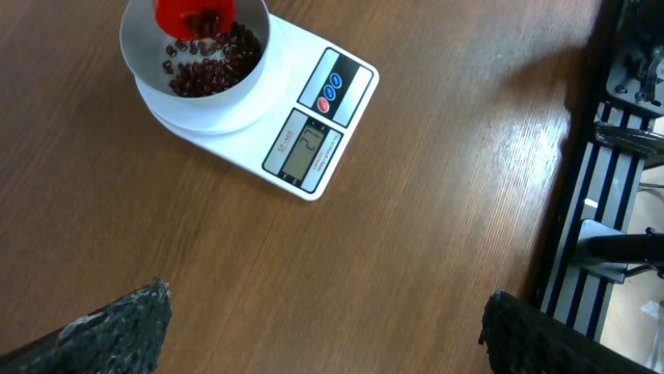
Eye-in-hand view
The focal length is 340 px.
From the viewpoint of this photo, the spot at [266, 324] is 0.313 m away.
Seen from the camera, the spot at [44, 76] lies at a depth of 0.349 m.
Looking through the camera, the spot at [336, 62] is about 0.339 m away.
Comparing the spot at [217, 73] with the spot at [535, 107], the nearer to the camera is the spot at [217, 73].
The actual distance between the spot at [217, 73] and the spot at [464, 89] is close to 0.253 m.
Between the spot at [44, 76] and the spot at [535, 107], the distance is 0.523 m.
